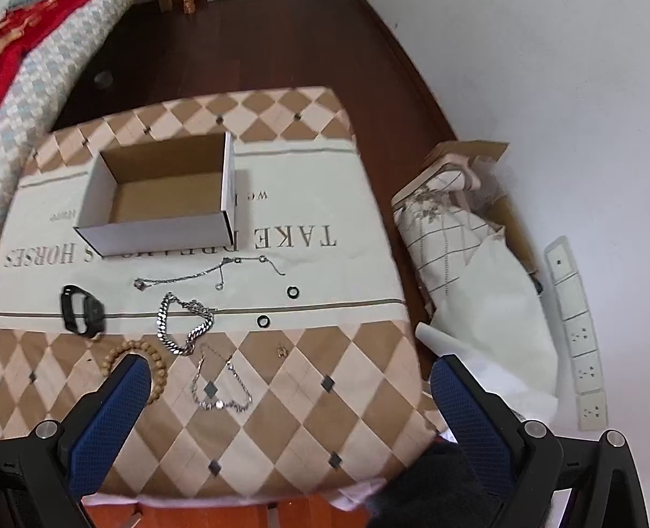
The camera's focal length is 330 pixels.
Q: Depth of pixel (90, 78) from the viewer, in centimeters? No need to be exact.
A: 113 centimeters
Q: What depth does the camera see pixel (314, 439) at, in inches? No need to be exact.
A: 12 inches
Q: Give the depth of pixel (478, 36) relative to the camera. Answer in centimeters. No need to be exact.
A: 76 centimeters
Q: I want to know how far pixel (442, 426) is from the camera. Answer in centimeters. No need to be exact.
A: 33 centimeters
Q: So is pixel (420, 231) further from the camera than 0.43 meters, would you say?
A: Yes
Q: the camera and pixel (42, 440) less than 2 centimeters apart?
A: No
